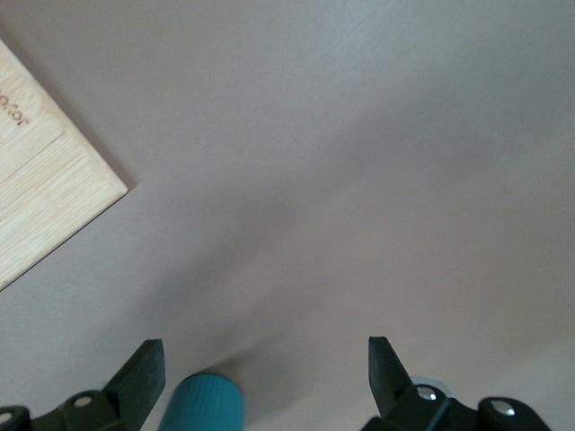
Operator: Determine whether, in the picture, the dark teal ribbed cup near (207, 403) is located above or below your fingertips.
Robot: In the picture, the dark teal ribbed cup near (207, 403) is below the fingertips.
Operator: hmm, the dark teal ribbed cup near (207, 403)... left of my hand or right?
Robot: Pretty sure it's left.
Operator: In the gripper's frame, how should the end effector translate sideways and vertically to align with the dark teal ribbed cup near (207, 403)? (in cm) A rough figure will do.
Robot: You'd move 6 centimetres left and 12 centimetres down.
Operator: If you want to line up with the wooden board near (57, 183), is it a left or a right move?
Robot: Going by the photo, left.
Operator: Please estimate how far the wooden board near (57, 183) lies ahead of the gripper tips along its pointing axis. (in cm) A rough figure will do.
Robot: 14 centimetres ahead.
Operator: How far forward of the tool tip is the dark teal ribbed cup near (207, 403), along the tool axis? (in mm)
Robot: Around 127 millimetres forward.
